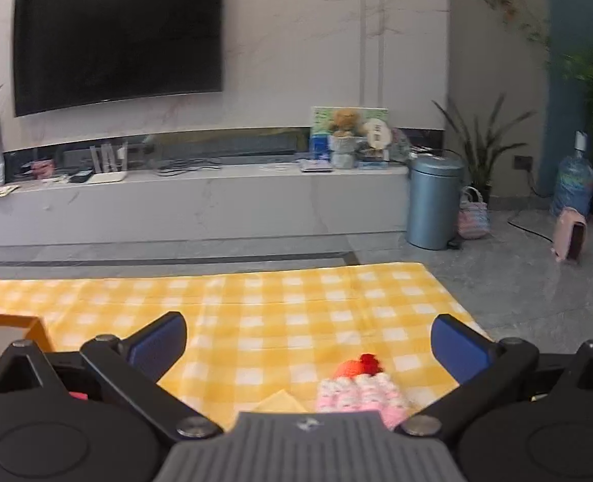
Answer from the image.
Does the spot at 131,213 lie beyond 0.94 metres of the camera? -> yes
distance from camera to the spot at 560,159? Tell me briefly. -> Around 2.00 metres.
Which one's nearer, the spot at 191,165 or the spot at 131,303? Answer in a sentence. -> The closer one is the spot at 131,303.
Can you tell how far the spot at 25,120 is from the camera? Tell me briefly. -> 1.62 metres.
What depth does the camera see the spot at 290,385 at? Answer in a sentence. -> The camera is 0.39 metres from the spot at 290,385.
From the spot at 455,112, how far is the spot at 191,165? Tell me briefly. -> Somewhere around 1.41 metres.
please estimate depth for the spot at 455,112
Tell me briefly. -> Estimated at 1.85 metres.
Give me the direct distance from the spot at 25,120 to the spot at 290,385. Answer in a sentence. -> They're about 2.08 metres apart.
